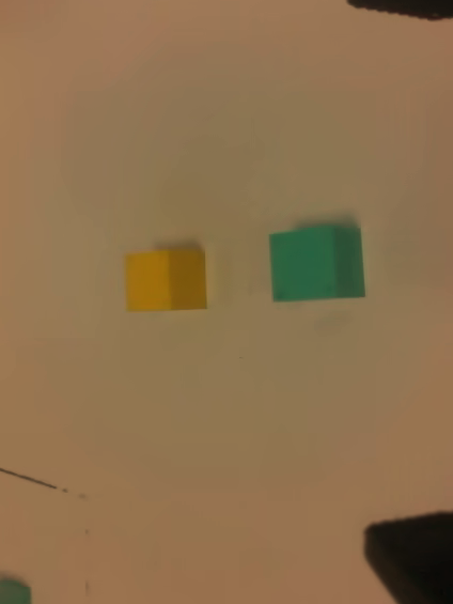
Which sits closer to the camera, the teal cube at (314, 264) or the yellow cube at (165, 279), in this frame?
the teal cube

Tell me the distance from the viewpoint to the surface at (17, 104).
57.5 centimetres

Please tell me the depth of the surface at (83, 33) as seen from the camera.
52.2 centimetres

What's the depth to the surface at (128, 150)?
48.9 centimetres

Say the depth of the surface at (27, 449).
55.6 centimetres

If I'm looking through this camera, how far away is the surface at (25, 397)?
56.0 centimetres

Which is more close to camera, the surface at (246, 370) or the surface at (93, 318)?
the surface at (246, 370)

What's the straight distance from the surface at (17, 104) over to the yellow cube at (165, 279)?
27.0 centimetres

